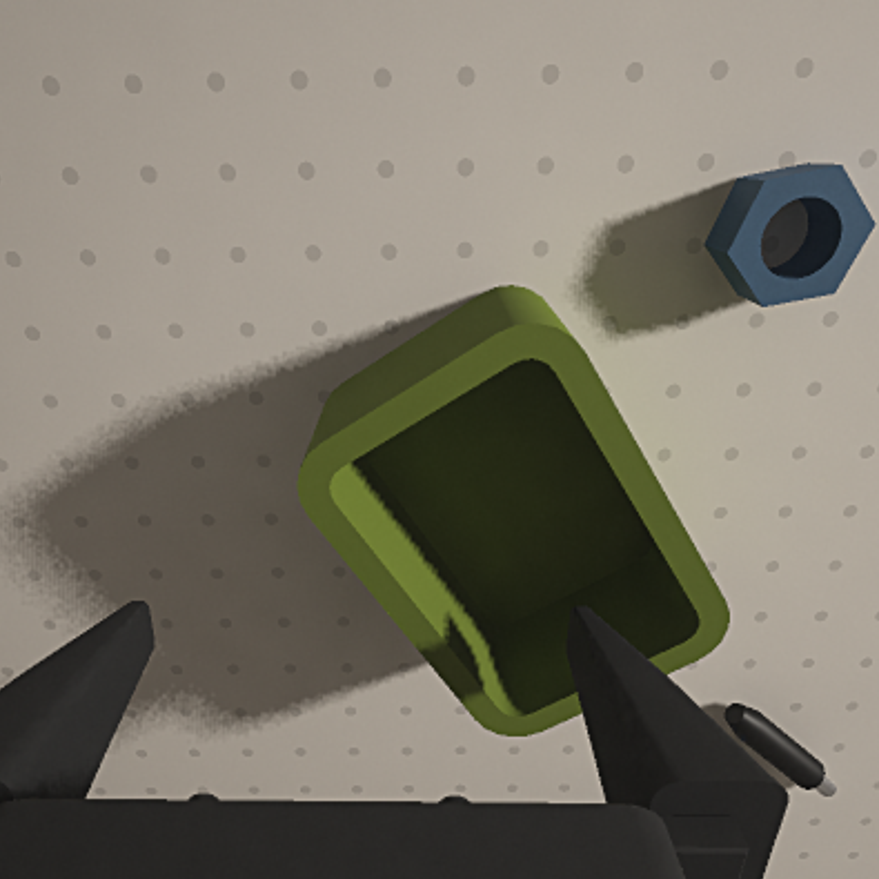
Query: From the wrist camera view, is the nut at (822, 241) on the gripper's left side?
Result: no
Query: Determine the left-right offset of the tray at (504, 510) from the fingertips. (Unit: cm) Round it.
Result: 4 centimeters right, roughly.
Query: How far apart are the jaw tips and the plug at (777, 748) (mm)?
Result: Roughly 140 millimeters.
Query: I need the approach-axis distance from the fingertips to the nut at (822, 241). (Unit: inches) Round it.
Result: The nut at (822, 241) is 1 inch ahead.
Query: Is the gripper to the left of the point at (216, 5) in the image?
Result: no
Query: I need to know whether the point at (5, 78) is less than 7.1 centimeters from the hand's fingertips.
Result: no
